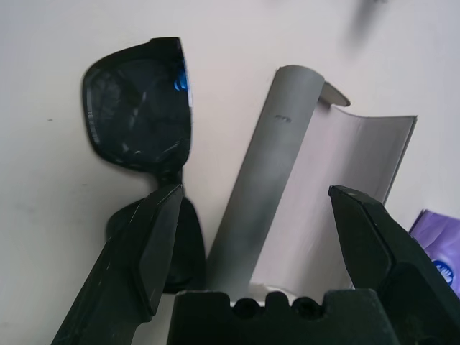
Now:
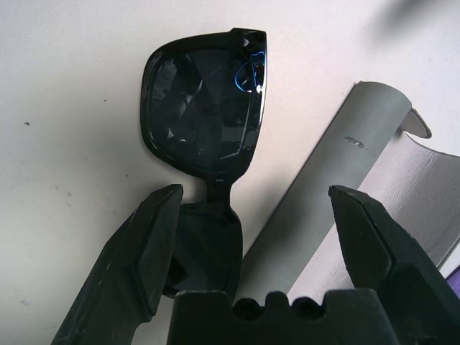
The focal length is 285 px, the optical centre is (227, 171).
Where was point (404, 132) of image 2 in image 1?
[332, 105]
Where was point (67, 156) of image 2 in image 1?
[24, 174]
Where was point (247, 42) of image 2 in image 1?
[166, 48]
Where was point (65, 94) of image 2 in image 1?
[12, 119]
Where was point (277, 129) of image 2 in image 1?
[215, 120]
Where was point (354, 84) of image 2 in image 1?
[276, 71]
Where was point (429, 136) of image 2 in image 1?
[348, 103]
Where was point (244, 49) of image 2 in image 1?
[166, 56]
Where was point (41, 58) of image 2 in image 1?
out of view
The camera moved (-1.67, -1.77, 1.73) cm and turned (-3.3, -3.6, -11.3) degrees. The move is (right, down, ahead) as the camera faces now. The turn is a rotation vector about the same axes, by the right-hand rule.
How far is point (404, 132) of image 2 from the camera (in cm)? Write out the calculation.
Match in image 1: (332, 105)
Lens distortion: small
Corrected for the turn = (332, 105) rotated by (3.3, 3.6, 11.3) degrees = (367, 110)
Parallax in x = 367 − 404 = -37 px
Pixels from centre = 367 − 227 = 140 px
Depth = (focal length × move right − pixels from centre × move ahead) / parallax = (285 × (-1.67) − 140 × 1.73) / (-37) = (-475.95 − 242.2) / (-37) = -718.15 / (-37) = 19.4 cm
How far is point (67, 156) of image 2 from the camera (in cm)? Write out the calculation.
Match in image 1: (24, 174)
Lens distortion: small
Corrected for the turn = (24, 174) rotated by (3.3, 3.6, 11.3) degrees = (54, 121)
Parallax in y = 121 − 156 = -35 px
Pixels from centre = 121 − 171 = -50 px
Depth = (focal length × move down − pixels from centre × move ahead) / parallax = (285 × (-1.77) − (-50) × 1.73) / (-35) = (-504.45 − (-86.5)) / (-35) = -417.95 / (-35) = 11.9 cm
